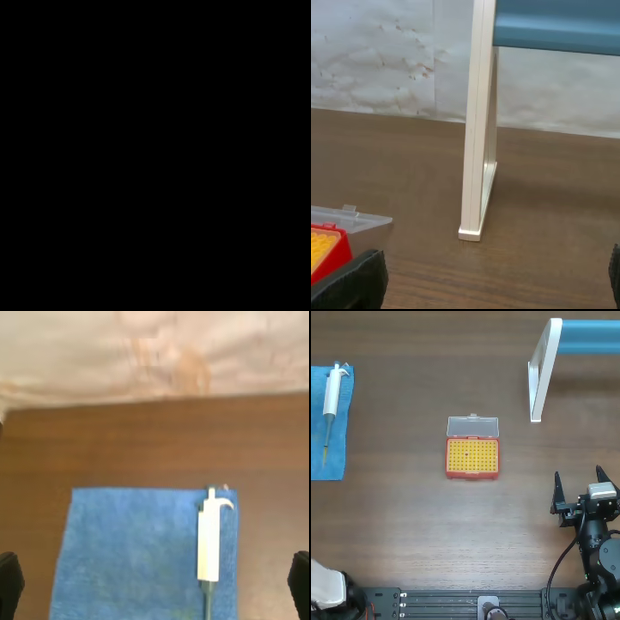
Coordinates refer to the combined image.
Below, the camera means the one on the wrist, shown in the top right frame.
Input: What's the move from fingertips to the stand at (x=618, y=32), per gripper axis?
Output: 0.108 m right, 0.051 m up and 0.229 m forward
